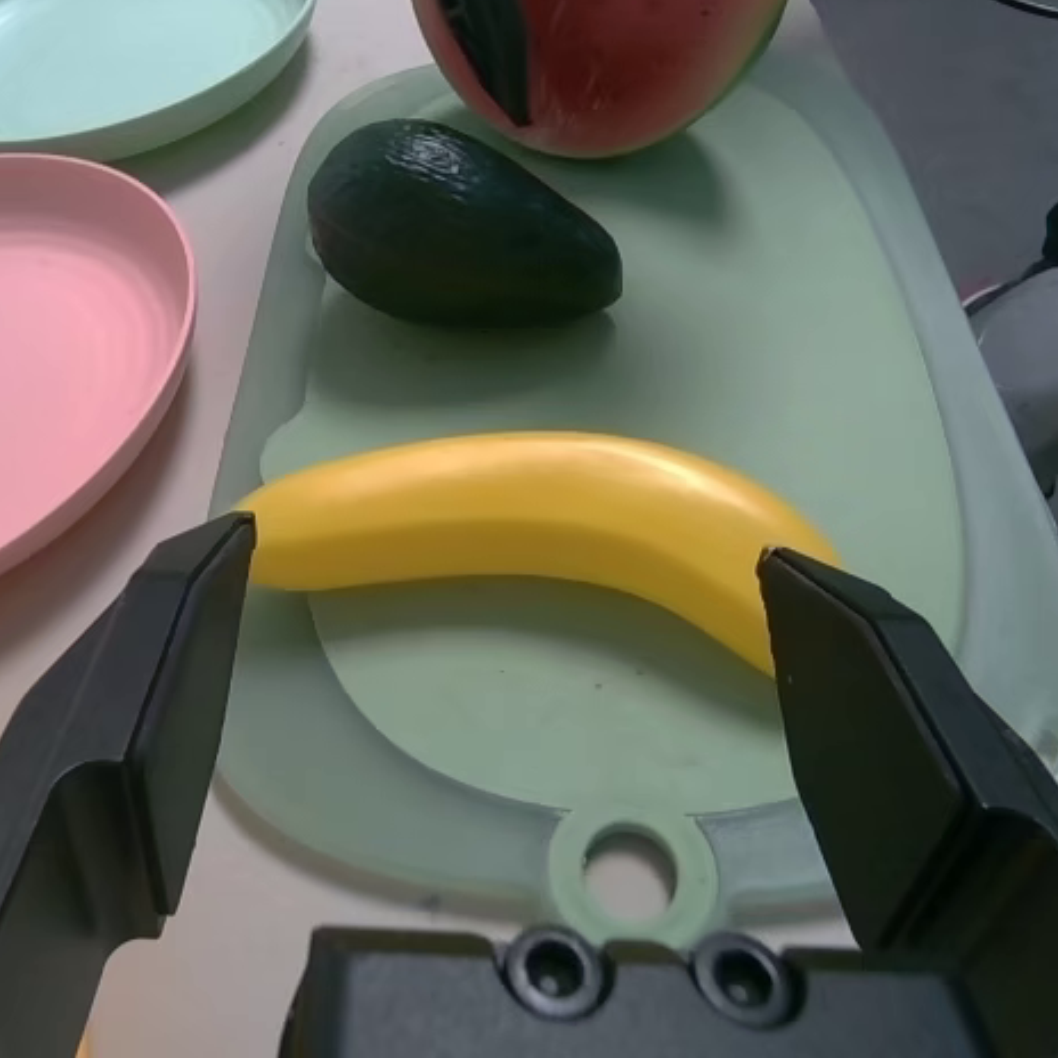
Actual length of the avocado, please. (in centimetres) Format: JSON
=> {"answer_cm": 8.4}
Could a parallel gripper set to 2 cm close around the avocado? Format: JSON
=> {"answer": false}
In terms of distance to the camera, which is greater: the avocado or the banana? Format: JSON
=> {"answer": "avocado"}
